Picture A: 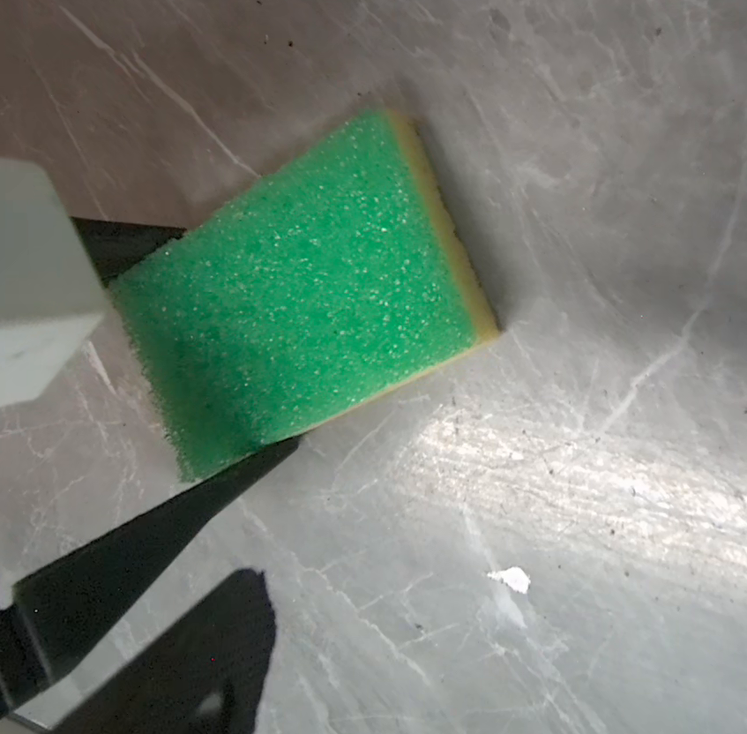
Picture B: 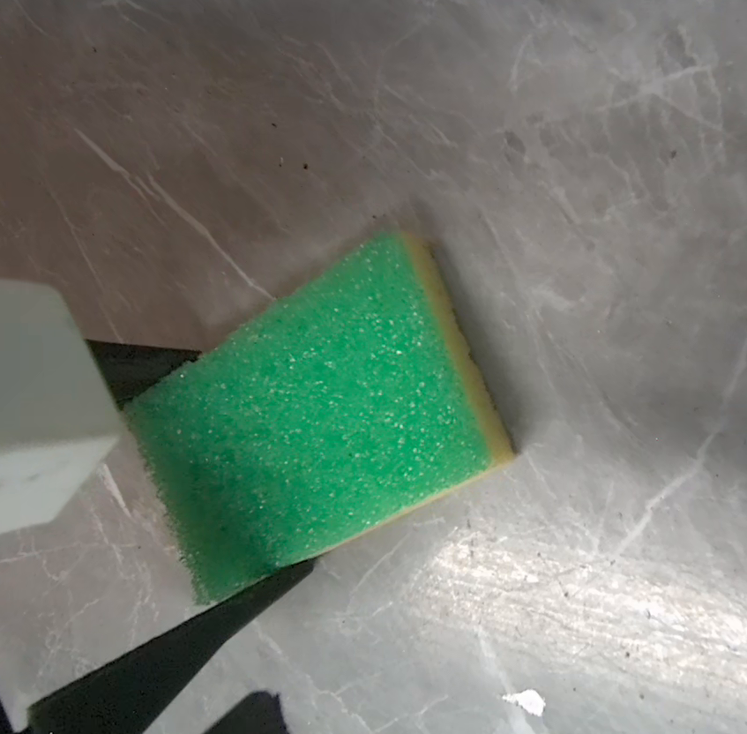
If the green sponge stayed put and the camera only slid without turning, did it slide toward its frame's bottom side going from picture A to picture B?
no
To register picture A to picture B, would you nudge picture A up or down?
down
